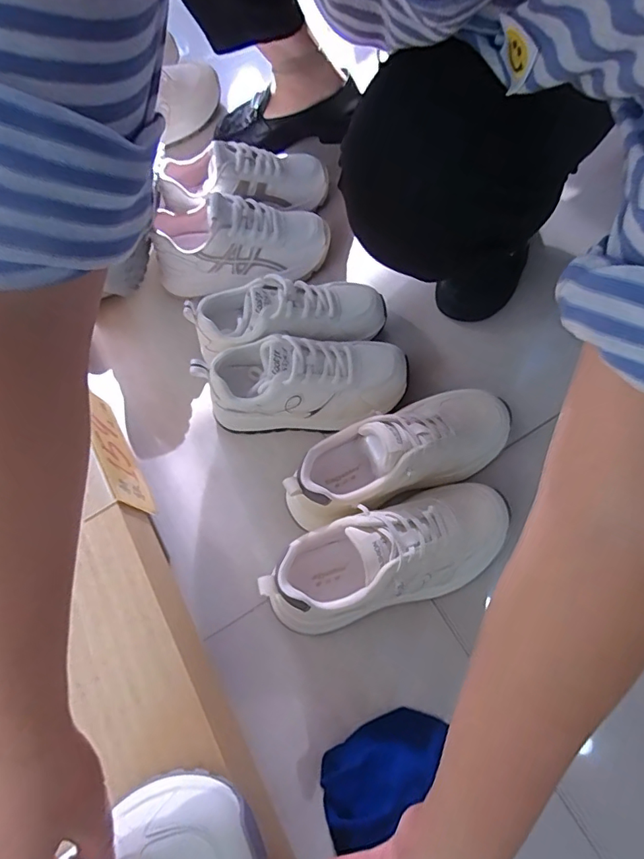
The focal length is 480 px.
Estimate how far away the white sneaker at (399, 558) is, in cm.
46.6
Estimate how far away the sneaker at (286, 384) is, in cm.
55.3
